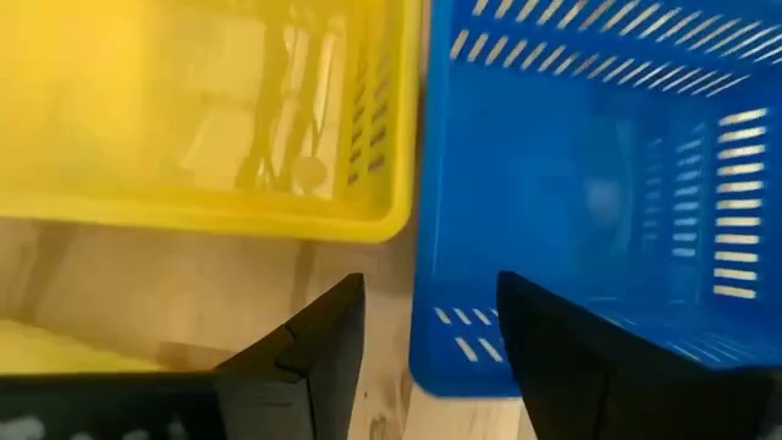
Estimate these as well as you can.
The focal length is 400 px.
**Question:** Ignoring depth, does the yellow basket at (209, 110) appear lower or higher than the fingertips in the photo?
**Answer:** higher

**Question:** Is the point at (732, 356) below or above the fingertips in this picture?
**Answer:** below

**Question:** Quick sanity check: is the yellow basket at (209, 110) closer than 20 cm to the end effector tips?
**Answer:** yes

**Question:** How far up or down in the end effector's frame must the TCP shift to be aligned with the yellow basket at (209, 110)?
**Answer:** up by 4.4 cm

